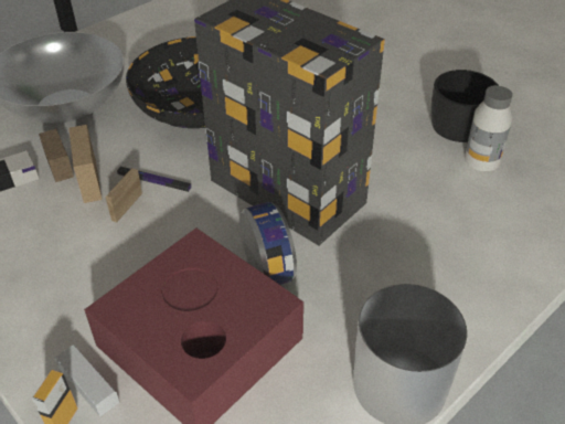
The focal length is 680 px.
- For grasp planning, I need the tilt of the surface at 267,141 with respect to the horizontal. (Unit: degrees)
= 90
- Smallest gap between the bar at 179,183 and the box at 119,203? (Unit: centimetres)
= 2.1
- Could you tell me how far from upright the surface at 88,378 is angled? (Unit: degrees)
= 90
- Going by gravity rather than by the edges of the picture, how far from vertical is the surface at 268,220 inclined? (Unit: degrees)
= 82
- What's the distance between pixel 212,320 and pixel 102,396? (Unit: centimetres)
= 11.7
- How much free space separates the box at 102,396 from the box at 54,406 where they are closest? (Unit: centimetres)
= 1.0
